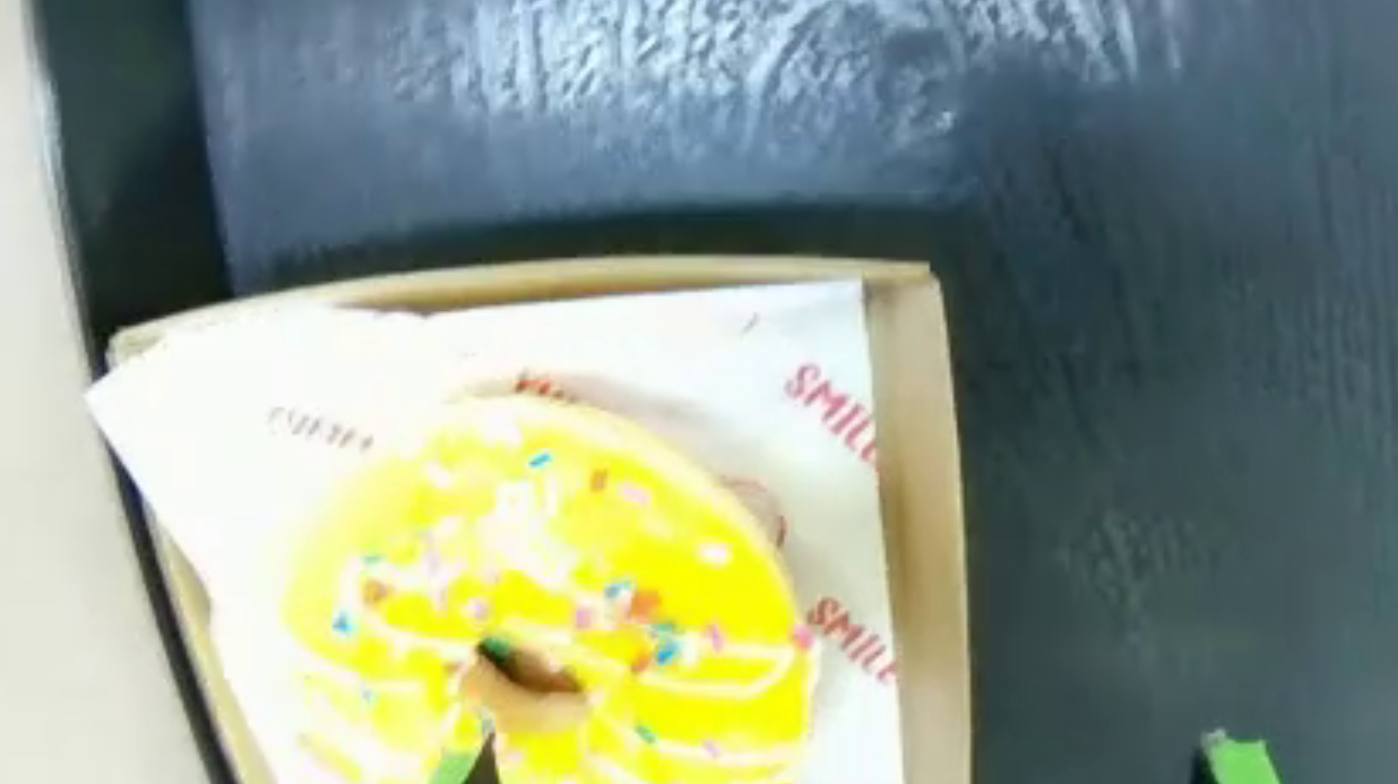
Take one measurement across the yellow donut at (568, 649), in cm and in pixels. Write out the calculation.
Physical span ≈ 8.3 cm
Edge pixels: (314, 526), (795, 762)
Span in the image = √((795 - 314)² + (762 - 526)²) = 536 px
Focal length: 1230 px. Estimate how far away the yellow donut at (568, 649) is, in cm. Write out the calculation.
Distance from the camera = focal length × physical span / span in the image = 1230 × 8.3 / 536 = 19.0 cm
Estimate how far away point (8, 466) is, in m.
0.22
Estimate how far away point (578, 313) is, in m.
0.17
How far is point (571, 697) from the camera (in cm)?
18.6
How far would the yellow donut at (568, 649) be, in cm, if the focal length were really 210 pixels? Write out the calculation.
Distance from the camera = focal length × physical span / span in the image = 210 × 8.3 / 536 = 3.3 cm
